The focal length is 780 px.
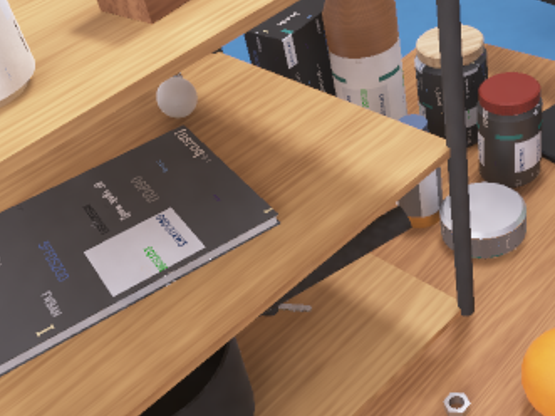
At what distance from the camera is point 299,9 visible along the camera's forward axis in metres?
0.863

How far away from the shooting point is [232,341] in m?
0.613

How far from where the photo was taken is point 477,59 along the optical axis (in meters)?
0.841

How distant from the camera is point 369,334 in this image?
707 millimetres

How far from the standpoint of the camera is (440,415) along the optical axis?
2.081ft

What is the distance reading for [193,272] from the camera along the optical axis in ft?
1.791

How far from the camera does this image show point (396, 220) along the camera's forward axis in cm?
63.6

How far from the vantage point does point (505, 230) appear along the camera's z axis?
73.8 cm

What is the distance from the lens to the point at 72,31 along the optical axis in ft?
1.453
